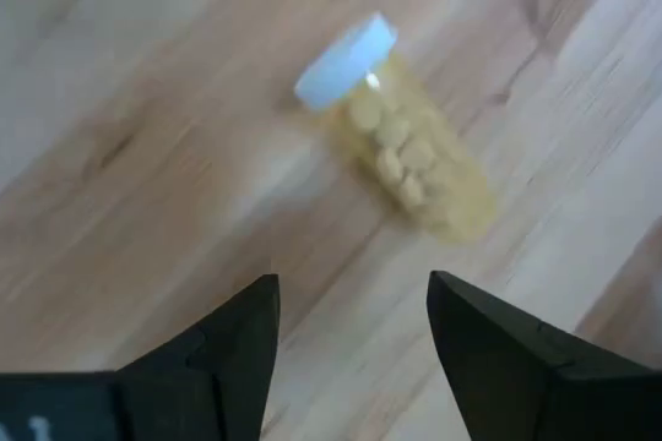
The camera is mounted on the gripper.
Which way is the yellow bottle at x=401, y=135, left or right of the gripper jaws?
Right
What's the remaining forward stroke to the yellow bottle at x=401, y=135, in cm?
2.0 cm
